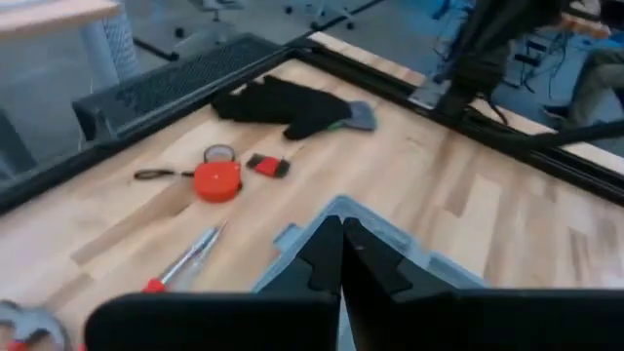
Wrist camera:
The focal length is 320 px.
Q1. How far back from the spot at pixel <484, 75> is the spot at pixel <267, 25> along the optical axis?
A1. Approximately 89.8 inches.

Q2. How far back from the spot at pixel <426, 255> is the spot at pixel <410, 196> along the optical axis?
A2. Approximately 3.7 inches.

Q3. How far back from the spot at pixel <63, 245> is the spot at pixel <123, 106> along the optical axis?
A3. Approximately 13.6 inches.

Q4. Please report the distance between the lens and the spot at pixel <341, 186>.
A4. Approximately 18.4 inches.

Q5. how far apart the spot at pixel <410, 196> and the spot at pixel <341, 186>
A5. Approximately 4.2 inches.

